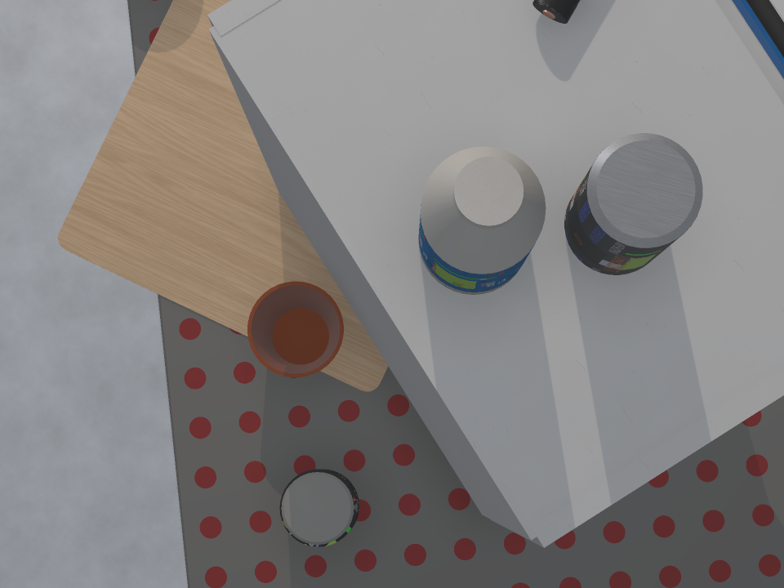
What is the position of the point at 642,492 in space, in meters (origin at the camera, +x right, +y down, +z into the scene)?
(0.206, 0.163, 1.642)

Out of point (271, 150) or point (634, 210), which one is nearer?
point (634, 210)

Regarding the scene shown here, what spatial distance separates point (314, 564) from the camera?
1.64 metres

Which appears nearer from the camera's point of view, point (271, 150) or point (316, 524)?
point (271, 150)

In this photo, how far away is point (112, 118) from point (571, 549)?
94.4 centimetres

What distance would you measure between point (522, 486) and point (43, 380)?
136.8 centimetres

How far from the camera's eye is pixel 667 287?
1.04 m

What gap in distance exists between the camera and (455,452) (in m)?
1.34

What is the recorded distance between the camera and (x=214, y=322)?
1.66m

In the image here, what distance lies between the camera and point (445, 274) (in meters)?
0.98

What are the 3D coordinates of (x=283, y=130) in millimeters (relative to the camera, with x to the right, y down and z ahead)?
(-57, -86, 1047)

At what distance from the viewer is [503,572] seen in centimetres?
163.7

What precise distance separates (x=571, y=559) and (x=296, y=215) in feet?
1.19

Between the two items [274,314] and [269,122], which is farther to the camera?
[274,314]

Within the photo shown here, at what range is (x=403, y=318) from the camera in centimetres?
103.8

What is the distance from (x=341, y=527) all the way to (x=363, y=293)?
1.235 ft

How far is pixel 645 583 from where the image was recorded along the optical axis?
5.366 ft
